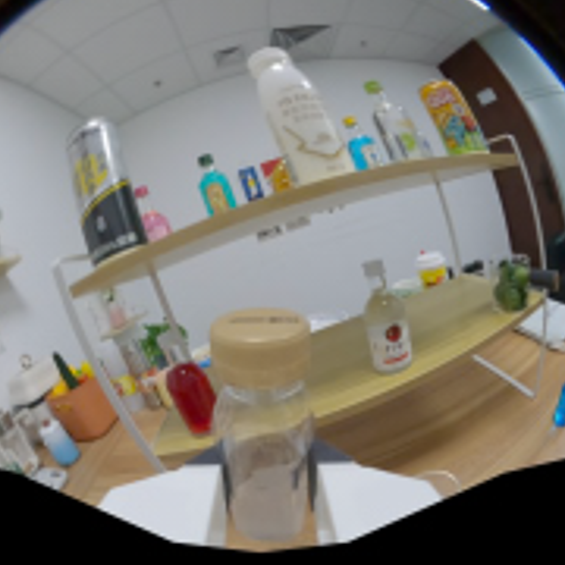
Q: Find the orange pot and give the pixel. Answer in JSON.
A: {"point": [86, 409]}
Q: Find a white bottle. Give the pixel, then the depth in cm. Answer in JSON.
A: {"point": [293, 111], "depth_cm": 18}
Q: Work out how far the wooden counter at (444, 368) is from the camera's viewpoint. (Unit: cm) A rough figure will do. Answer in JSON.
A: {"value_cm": 20}
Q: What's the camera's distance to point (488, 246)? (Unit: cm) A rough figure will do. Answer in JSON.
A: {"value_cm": 217}
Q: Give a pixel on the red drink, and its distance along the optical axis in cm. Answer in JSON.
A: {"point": [193, 397], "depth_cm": 21}
